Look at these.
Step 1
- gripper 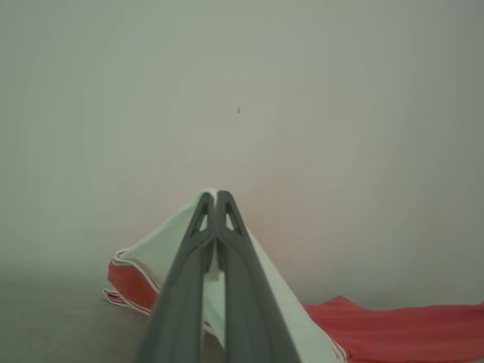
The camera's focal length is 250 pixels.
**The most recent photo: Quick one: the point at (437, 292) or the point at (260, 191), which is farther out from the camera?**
point at (437, 292)

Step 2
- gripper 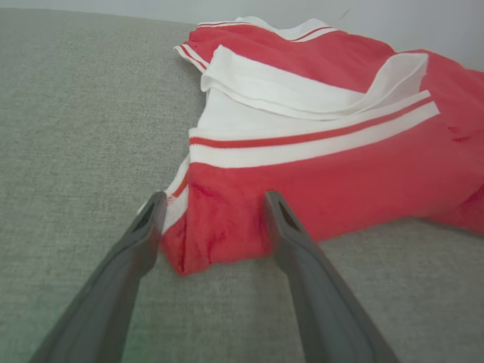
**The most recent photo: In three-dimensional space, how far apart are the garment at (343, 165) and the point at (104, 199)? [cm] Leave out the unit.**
12.2

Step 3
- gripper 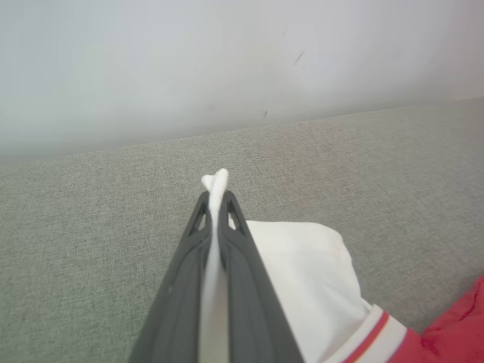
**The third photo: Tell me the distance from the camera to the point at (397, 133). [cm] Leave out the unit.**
30.3

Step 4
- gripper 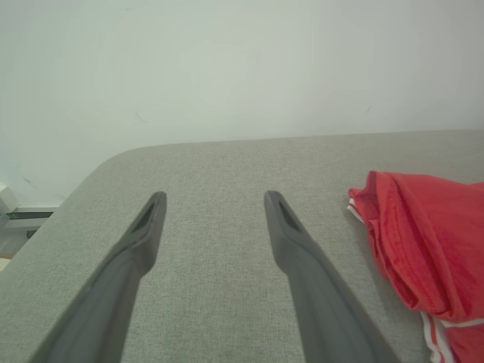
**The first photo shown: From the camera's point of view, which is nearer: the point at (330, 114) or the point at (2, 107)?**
point at (2, 107)

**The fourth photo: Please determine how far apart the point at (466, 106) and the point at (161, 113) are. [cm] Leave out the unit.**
75.2

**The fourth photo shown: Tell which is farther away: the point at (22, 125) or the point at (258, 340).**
point at (22, 125)

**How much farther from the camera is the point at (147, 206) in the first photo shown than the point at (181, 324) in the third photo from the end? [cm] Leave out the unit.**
30.3

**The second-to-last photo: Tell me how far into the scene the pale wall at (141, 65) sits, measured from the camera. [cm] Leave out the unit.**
28.5

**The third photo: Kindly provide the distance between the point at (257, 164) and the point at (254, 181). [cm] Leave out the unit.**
2.2

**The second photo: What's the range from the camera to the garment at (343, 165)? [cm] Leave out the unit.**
13.7

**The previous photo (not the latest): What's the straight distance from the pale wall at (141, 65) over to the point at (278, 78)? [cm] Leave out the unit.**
19.5

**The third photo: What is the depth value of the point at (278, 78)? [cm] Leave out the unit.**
37.3

